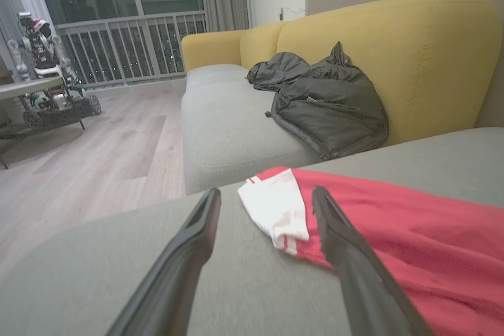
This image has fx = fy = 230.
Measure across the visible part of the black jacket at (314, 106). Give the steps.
True span ~ 30.2 cm
Endpoints: (279, 124), (368, 79)
Span in the image = sqrt((368 - 279)**2 + (124 - 79)**2) = 100 px
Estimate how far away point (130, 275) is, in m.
0.261
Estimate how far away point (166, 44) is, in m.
3.565
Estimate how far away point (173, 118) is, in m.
2.164
